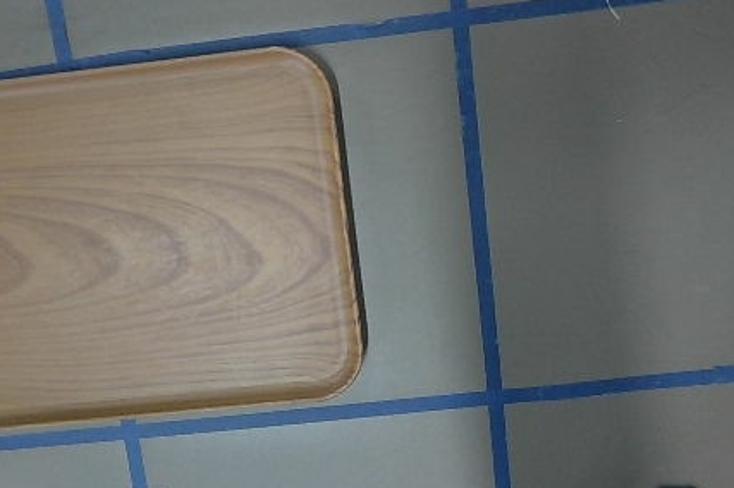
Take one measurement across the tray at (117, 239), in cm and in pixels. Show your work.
Physical size ≈ 22.5 cm
Opposite edges: (84, 72), (125, 416)
Apparent size = √((125 − 84)² + (416 − 72)²) = 346 px
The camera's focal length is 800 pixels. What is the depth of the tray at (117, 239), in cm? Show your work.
Depth = focal length × physical size ÷ apparent size = 800 × 22.5 ÷ 346 = 52.0 cm
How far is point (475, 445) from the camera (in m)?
0.52
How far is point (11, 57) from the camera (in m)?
0.49
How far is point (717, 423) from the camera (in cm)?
51.2
